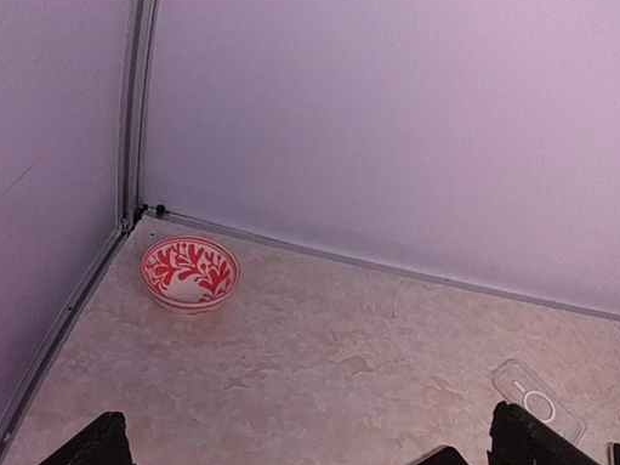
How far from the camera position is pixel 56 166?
0.394 m

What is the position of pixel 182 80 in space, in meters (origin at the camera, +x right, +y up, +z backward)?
(-0.171, 0.204, -0.535)

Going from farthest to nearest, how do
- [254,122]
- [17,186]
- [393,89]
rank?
[254,122] → [393,89] → [17,186]

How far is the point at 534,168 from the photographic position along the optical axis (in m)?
0.585

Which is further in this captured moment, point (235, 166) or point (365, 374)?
point (235, 166)

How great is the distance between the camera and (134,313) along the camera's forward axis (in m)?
0.468

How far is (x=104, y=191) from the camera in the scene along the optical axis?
0.546 m

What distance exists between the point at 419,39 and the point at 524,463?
519mm

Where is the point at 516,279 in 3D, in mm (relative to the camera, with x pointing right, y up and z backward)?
(369, -86, -705)

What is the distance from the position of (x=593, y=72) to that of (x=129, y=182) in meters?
0.704

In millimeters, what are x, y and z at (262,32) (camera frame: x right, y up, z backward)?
(-59, 251, -497)

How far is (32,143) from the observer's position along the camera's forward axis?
0.335m

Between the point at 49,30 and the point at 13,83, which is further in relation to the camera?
the point at 49,30

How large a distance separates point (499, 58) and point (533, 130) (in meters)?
0.121

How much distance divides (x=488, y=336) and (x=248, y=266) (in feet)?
1.207

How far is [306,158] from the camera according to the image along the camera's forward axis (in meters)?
0.597

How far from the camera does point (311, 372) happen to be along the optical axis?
0.471 meters

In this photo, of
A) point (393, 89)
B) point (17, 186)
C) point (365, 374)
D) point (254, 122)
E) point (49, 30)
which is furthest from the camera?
point (254, 122)

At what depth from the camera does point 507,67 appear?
1.654 feet

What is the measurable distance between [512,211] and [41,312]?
676 mm

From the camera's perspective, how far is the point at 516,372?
53.9cm

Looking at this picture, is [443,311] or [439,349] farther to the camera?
[443,311]

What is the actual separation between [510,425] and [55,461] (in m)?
0.098
